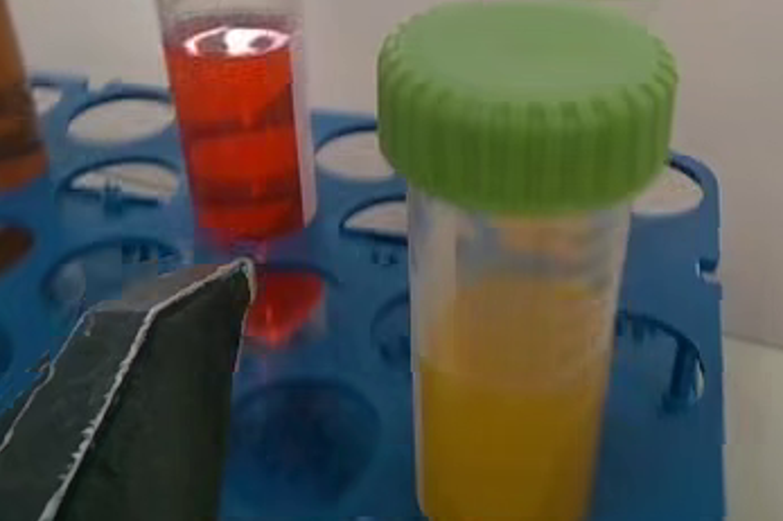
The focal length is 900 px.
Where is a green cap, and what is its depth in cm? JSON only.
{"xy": [520, 107], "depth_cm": 8.2}
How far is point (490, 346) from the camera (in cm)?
10.0
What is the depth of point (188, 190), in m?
0.18
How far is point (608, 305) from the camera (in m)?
0.10
